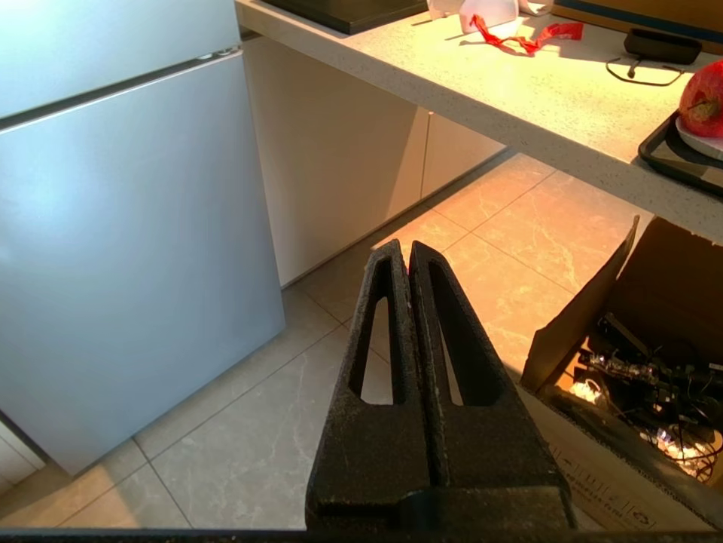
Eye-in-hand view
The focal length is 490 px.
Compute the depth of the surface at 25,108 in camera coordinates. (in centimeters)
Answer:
Roughly 64 centimeters
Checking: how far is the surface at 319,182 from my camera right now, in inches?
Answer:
Roughly 48 inches
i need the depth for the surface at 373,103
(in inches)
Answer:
Roughly 47 inches
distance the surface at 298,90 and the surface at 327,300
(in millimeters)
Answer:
Roughly 596 millimeters
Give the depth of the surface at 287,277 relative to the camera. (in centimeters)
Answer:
Roughly 132 centimeters
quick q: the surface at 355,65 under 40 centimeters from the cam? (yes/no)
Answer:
No
